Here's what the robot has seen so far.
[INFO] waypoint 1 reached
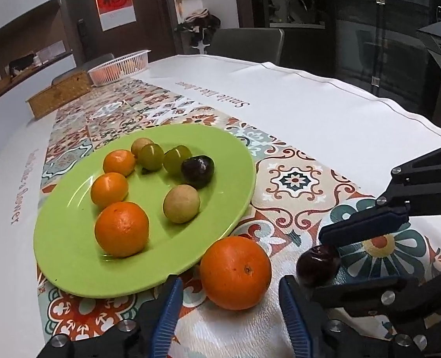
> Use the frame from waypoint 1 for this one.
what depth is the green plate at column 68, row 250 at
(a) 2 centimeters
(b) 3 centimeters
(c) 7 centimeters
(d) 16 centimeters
d
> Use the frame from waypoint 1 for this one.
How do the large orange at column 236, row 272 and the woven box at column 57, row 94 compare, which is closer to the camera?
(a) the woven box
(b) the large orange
b
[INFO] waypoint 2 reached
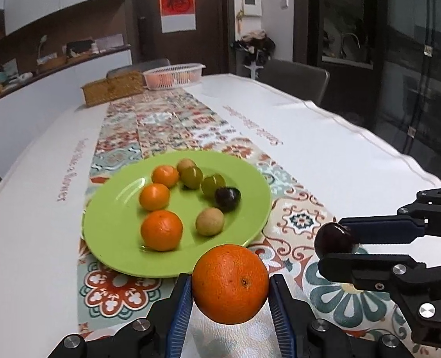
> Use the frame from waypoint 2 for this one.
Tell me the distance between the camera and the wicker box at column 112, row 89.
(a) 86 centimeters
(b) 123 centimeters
a
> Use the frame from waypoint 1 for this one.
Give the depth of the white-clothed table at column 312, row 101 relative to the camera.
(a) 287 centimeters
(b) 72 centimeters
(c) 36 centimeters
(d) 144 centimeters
c
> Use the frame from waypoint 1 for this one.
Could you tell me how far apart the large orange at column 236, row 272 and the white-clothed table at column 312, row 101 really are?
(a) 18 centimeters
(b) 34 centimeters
b
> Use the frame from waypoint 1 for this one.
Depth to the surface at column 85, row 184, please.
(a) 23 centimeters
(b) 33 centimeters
a
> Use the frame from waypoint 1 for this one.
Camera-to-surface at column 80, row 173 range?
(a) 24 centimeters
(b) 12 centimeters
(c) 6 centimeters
a
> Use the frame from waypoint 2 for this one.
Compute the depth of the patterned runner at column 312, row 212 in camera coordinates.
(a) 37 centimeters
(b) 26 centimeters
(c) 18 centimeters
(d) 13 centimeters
b
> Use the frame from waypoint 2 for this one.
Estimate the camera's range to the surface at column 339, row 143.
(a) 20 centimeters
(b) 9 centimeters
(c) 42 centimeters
c
